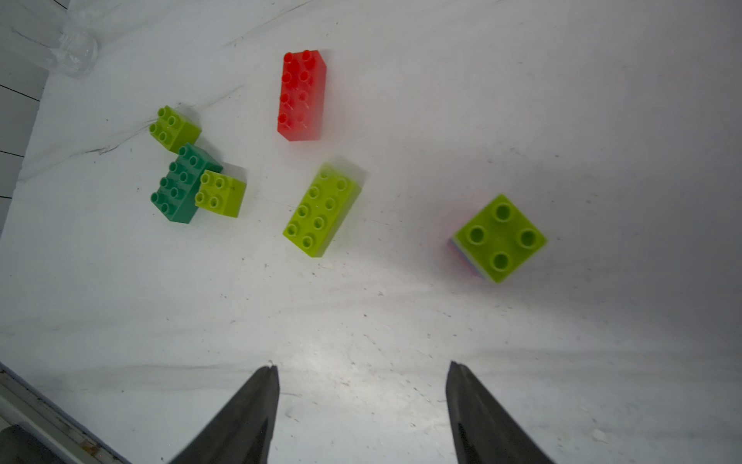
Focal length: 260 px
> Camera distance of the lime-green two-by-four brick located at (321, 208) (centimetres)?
20.0 cm
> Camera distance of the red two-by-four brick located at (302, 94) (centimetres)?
21.3 cm
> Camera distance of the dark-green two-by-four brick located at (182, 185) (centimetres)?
23.8 cm
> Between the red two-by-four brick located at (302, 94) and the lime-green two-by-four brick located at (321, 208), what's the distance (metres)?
0.090 m
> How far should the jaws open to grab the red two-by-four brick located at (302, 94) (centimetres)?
3.5 cm
